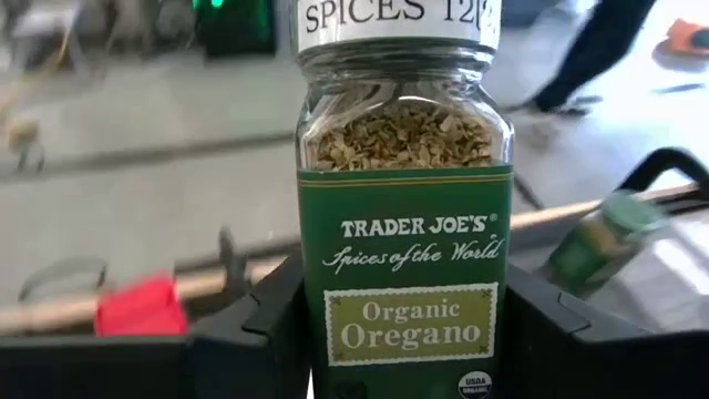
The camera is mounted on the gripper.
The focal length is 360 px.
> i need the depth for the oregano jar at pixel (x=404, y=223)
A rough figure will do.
about 7 centimetres
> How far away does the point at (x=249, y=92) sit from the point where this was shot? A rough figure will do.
about 214 centimetres
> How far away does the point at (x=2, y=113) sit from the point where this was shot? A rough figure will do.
about 181 centimetres
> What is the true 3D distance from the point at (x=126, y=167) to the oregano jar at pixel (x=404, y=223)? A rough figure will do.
about 189 centimetres
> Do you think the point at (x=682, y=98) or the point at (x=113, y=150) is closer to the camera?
the point at (x=113, y=150)
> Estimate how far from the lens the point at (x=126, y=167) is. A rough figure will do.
about 162 centimetres
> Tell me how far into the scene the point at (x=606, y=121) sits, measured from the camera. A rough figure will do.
about 225 centimetres
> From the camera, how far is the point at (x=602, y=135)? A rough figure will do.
about 213 centimetres
